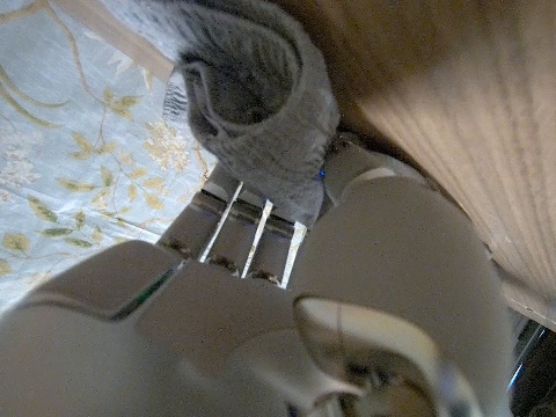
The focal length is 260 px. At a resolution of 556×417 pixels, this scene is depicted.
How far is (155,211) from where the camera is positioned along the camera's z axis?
51.7 cm

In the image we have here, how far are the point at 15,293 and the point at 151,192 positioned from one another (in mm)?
265

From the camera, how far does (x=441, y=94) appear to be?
82 millimetres

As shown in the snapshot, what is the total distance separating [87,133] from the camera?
1.398 ft

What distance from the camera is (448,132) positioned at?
0.098 metres

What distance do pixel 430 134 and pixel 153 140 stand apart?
47.7cm

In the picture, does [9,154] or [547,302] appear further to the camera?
[9,154]

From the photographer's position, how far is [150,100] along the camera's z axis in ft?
1.496

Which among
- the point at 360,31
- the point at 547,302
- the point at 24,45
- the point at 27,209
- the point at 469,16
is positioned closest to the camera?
the point at 469,16

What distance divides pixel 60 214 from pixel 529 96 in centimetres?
57.1

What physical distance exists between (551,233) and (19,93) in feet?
1.907

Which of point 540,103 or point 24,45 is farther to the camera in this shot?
point 24,45

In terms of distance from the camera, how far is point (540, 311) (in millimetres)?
387

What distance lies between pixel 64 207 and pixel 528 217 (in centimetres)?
57.6

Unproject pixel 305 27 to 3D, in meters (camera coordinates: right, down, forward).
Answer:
(0.009, -0.056, 0.088)

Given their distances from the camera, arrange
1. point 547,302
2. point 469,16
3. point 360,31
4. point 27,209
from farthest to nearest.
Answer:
point 27,209
point 547,302
point 360,31
point 469,16

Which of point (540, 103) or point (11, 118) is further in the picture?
point (11, 118)

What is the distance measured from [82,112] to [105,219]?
0.169 m

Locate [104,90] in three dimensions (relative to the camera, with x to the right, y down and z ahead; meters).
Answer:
(-0.274, -0.172, 0.421)

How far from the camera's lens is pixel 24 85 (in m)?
0.375

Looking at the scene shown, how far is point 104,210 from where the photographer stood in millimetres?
472

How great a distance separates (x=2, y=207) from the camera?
40.2 cm

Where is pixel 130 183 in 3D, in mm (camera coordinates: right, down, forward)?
(-270, -41, 480)
